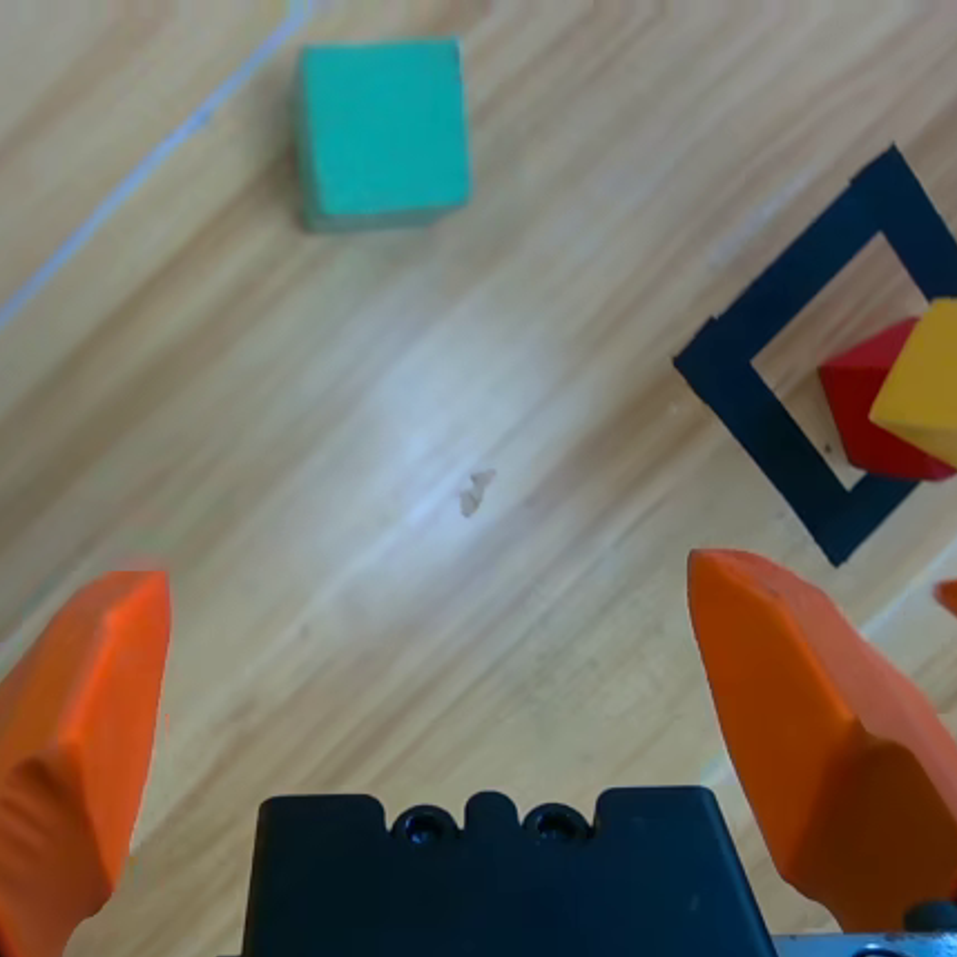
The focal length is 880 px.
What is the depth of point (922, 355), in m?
0.248
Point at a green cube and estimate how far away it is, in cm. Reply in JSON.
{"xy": [380, 132], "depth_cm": 22.0}
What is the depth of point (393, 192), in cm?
22.4
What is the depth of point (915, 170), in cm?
29.0
